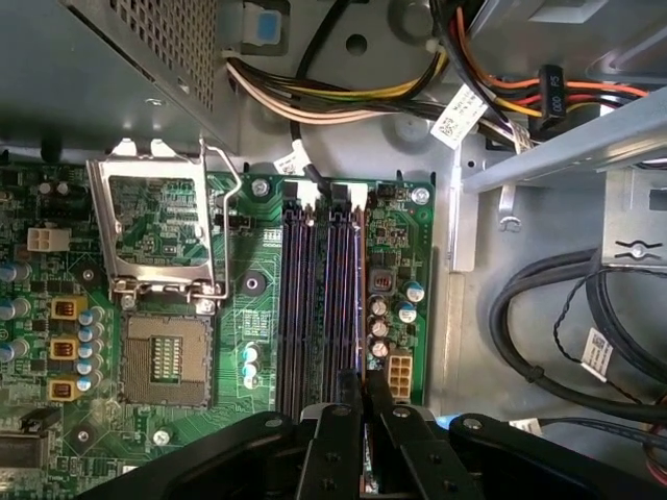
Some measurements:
> If I'm looking through this camera, how far away is the CPU socket at (x=162, y=359)?
A) 188mm
B) 113mm
A
> For a two-finger grasp, how wide is the CPU socket at (x=162, y=359)?
A) 80mm
B) 20mm
C) 40mm
C
> What's the camera depth reading for the white power connector at (x=400, y=377)?
A) 180mm
B) 315mm
C) 964mm
D) 551mm
A
